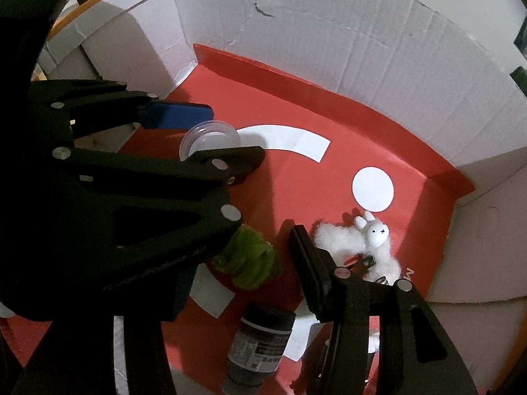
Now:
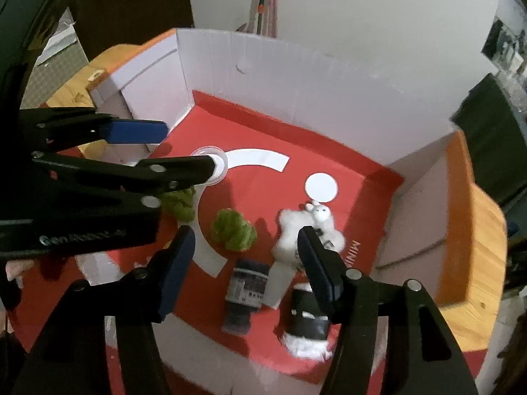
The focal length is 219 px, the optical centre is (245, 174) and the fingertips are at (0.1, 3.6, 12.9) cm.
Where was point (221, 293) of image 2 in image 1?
[223, 343]
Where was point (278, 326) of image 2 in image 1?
[298, 380]
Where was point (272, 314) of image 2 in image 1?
[291, 367]
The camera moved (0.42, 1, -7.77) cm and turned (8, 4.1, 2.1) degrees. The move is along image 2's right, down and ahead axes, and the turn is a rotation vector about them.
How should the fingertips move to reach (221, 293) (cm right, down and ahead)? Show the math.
In image 1: (223, 343)
Lens distortion: too large to triangulate
Estimated depth ~ 16.9 cm
Right of the camera ~ -2.1 cm
Down from the camera ~ 10.3 cm
From the fingertips = (right, down, depth) - fingertips = (-2.1, 10.3, 16.9) - (0.1, 3.6, 12.9) = (-2.2, 6.7, 4.0) cm
Between the fingers? no
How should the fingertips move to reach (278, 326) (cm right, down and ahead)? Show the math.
In image 1: (298, 380)
Lens distortion: too large to triangulate
Estimated depth ~ 15.0 cm
Right of the camera ~ 2.8 cm
Down from the camera ~ 12.7 cm
From the fingertips = (right, down, depth) - fingertips = (2.8, 12.7, 15.0) - (0.1, 3.6, 12.9) = (2.7, 9.1, 2.1) cm
Between the fingers? no
